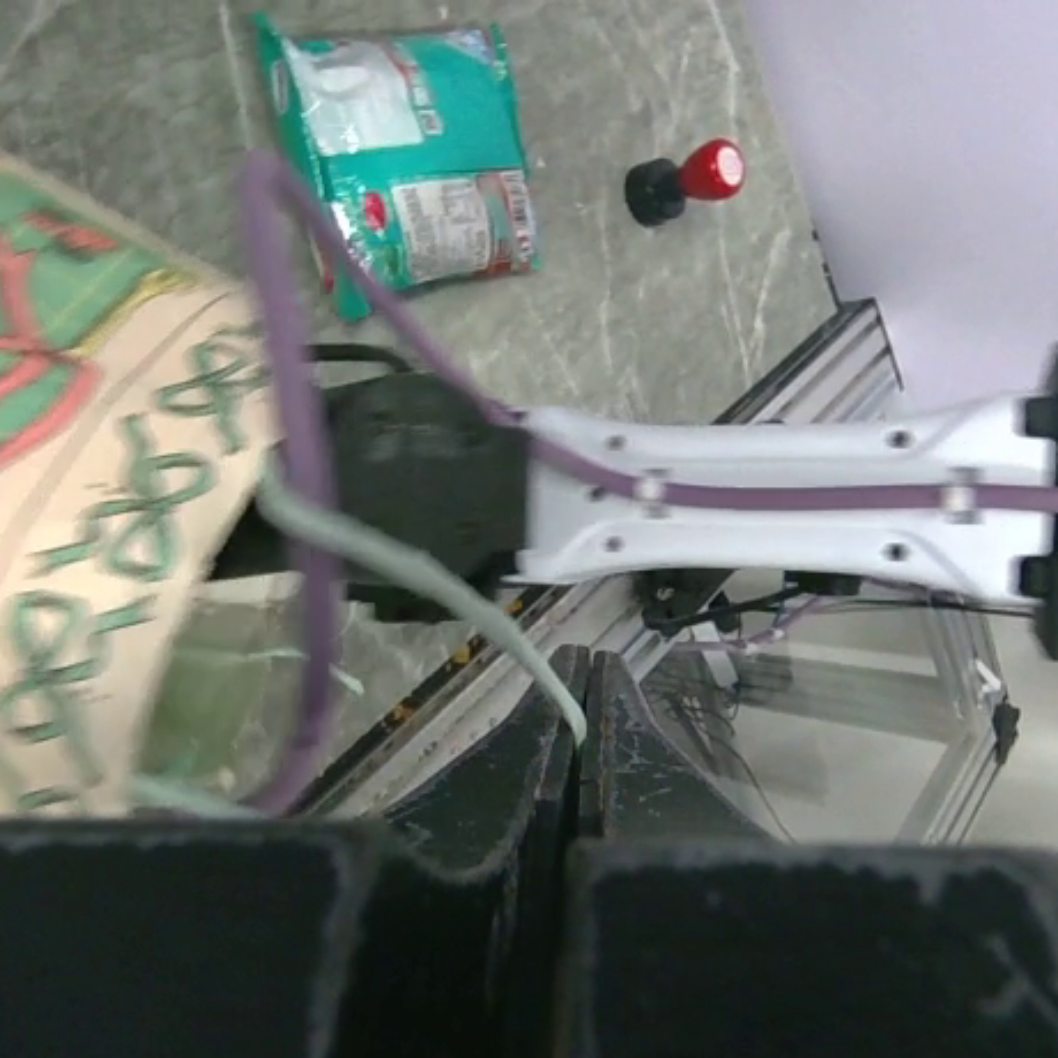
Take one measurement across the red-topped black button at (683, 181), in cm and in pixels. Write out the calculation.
Physical size ≈ 8.3 cm
Edges: (626, 204), (742, 158)
Apparent size = √((742 - 626)² + (204 - 158)²) = 125 px
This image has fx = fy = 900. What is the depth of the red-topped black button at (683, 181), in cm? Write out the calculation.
Depth = focal length · physical size / apparent size = 900 · 8.3 / 125 = 59.8 cm
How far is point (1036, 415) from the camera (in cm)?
25.3
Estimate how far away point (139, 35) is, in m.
0.39
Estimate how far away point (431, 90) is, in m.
0.46
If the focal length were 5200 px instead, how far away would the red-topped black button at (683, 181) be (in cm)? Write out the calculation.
Depth = focal length · physical size / apparent size = 5200 · 8.3 / 125 = 345.3 cm
